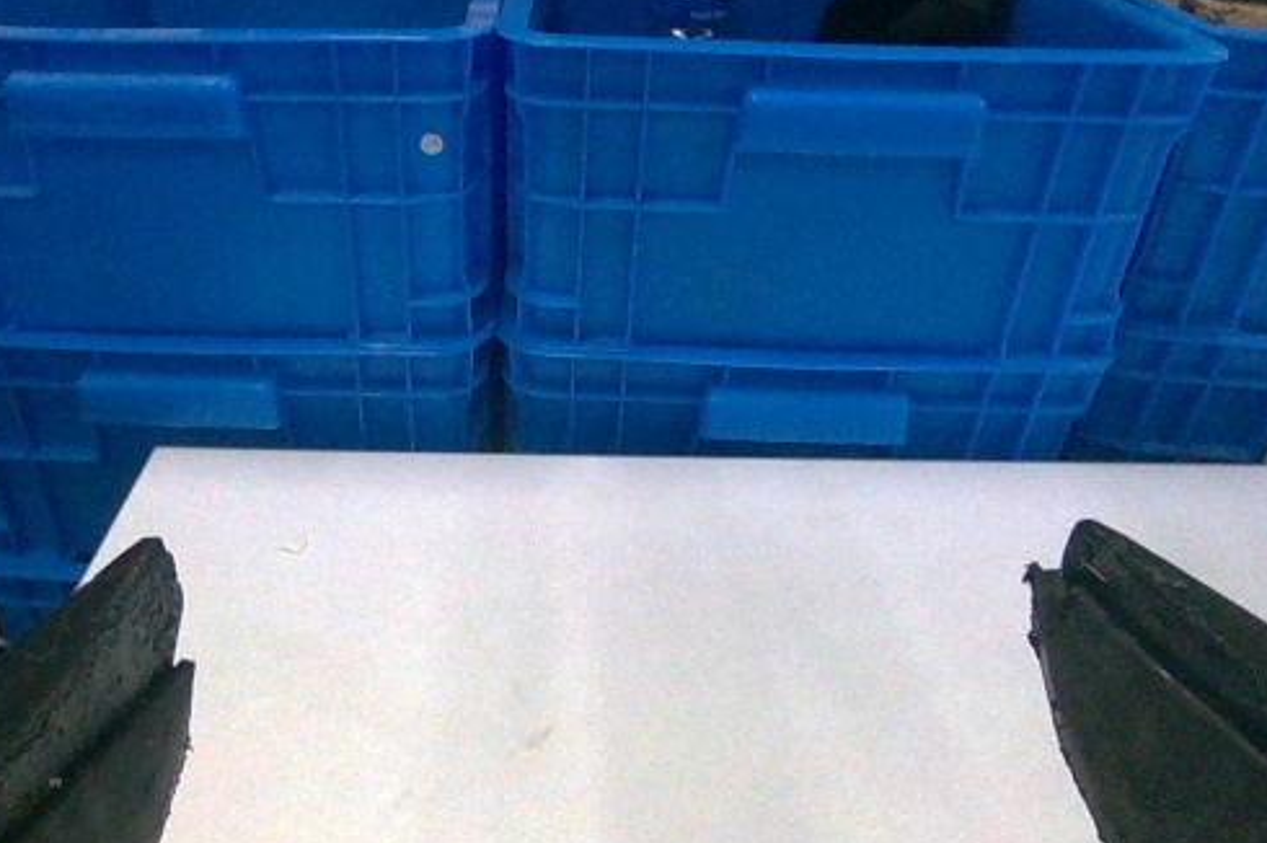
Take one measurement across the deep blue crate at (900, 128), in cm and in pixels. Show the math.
True size ≈ 29.7 cm
Opposite edges: (510, 117), (1177, 137)
Size in pixels = sqrt((1177 - 510)^2 + (137 - 117)^2) = 667 px
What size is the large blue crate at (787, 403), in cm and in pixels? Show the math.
True size ≈ 29.3 cm
Opposite edges: (510, 391), (1076, 416)
Size in pixels = sqrt((1076 - 510)^2 + (416 - 391)^2) = 567 px
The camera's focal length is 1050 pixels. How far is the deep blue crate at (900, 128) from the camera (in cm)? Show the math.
Distance = focal length * true size / size in pixels = 1050 * 29.7 / 667 = 46.8 cm
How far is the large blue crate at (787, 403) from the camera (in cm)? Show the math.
Distance = focal length * true size / size in pixels = 1050 * 29.3 / 567 = 54.3 cm
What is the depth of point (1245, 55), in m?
0.475
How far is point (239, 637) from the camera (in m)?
0.429
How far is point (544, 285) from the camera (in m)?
0.512
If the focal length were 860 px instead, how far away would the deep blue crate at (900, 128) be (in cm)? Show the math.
Distance = focal length * true size / size in pixels = 860 * 29.7 / 667 = 38.3 cm
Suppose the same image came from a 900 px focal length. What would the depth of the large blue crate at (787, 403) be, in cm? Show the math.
Distance = focal length * true size / size in pixels = 900 * 29.3 / 567 = 46.5 cm
